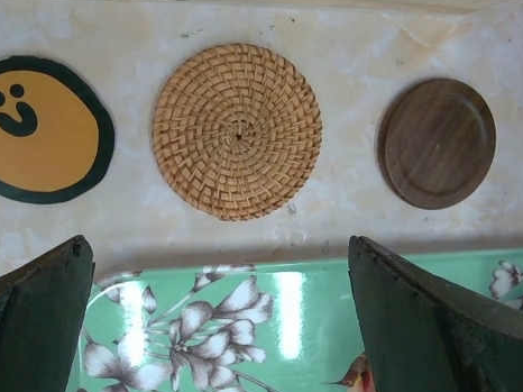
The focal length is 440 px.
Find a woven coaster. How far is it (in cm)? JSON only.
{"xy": [236, 124], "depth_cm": 27.0}
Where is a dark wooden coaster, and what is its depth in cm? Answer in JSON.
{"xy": [438, 133], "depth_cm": 29.9}
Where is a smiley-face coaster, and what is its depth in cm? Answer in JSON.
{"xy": [30, 133], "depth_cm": 24.8}
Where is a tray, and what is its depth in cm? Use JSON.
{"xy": [205, 363], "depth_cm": 29.0}
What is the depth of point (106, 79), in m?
0.255
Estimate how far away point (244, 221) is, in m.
0.285
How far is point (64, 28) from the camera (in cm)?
24.6
